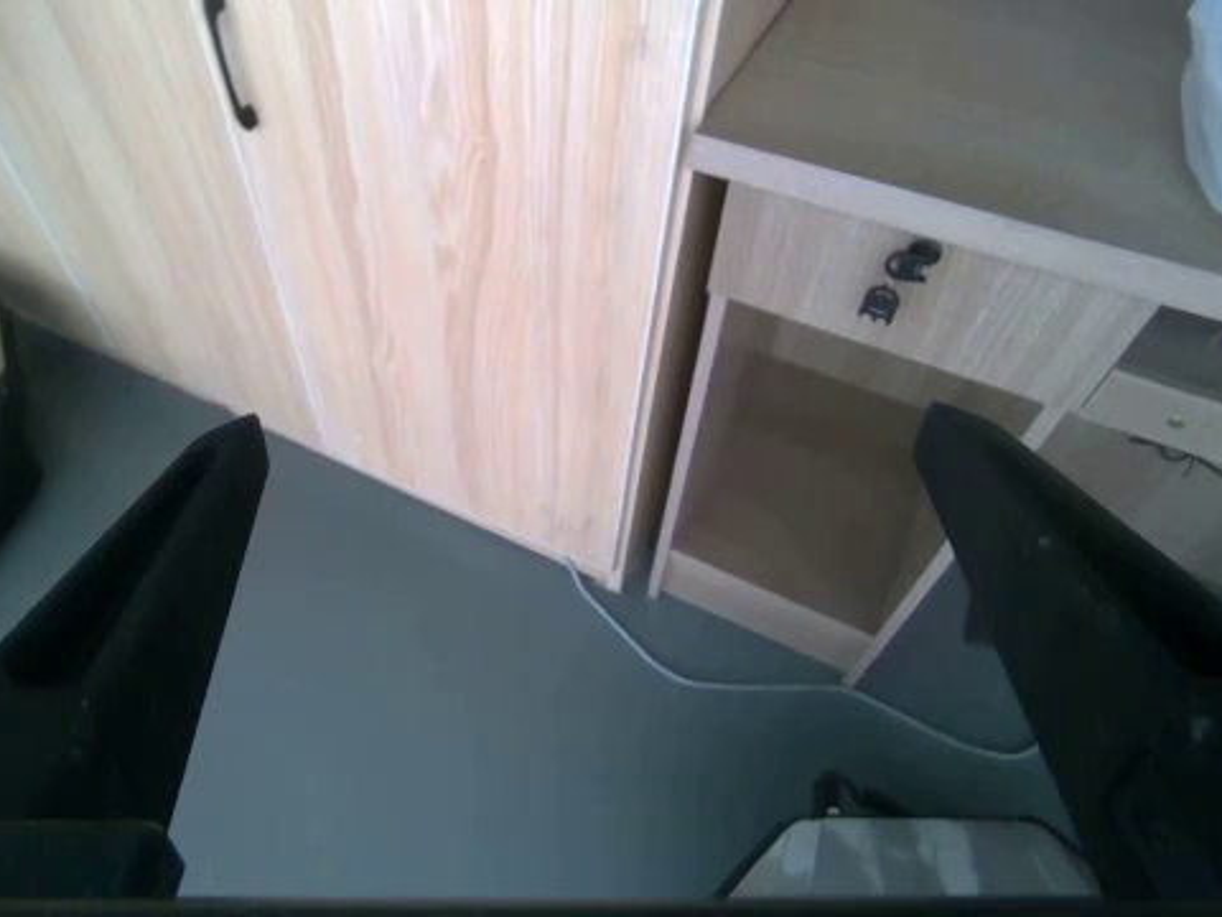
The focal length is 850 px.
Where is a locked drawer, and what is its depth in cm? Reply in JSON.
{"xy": [1022, 329], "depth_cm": 60.8}
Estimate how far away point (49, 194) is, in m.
1.026
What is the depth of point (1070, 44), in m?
0.678
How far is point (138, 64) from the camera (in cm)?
79.8
